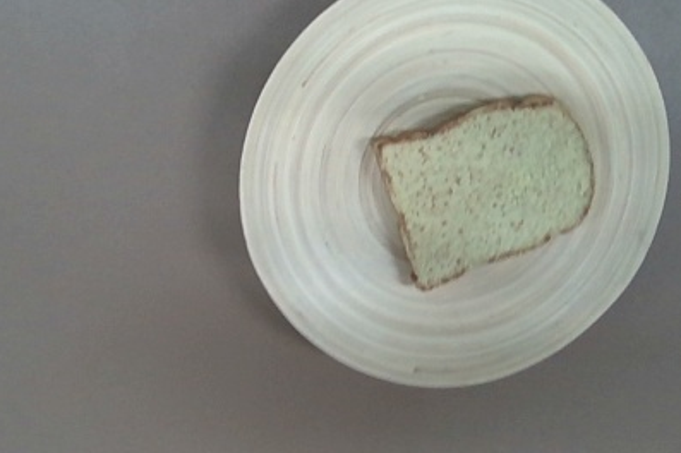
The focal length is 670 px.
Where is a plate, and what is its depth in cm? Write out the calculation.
Location: (443, 36)
Edge pixels: (297, 328), (612, 13)
Size in pixels = sqrt((612 - 297)^2 + (328 - 13)^2) = 445 px
True size ≈ 30.0 cm
Depth = focal length * true size / size in pixels = 670 * 30.0 / 445 = 45.2 cm
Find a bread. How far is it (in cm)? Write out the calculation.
Location: (484, 184)
Edge pixels: (398, 214), (588, 155)
Size in pixels = sqrt((588 - 398)^2 + (214 - 155)^2) = 199 px
True size ≈ 13.9 cm
Depth = focal length * true size / size in pixels = 670 * 13.9 / 199 = 46.8 cm
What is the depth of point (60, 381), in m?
0.523
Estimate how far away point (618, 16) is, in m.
0.474
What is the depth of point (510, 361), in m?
0.514
